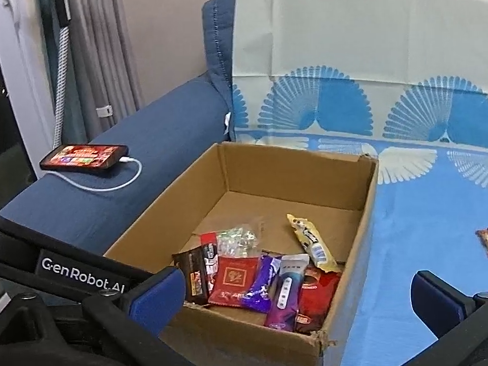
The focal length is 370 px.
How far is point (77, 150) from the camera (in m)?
0.556
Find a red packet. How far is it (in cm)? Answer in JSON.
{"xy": [234, 278], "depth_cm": 46.2}
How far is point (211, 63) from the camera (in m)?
0.845
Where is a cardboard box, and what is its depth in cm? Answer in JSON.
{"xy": [234, 185], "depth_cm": 66.7}
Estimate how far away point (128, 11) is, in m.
1.053
